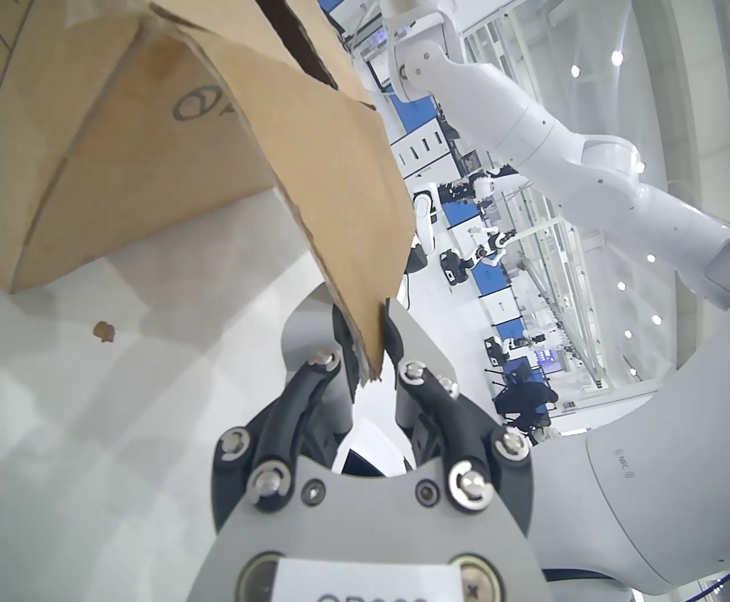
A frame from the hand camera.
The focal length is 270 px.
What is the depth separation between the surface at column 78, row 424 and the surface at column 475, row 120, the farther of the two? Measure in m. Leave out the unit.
0.22
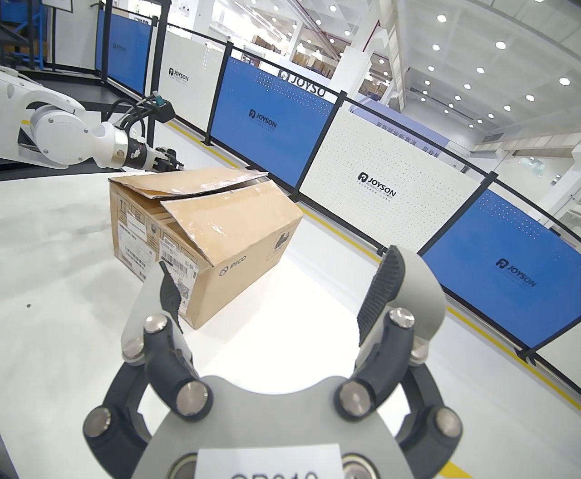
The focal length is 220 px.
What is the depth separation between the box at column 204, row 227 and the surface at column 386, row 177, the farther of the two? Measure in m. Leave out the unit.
1.86
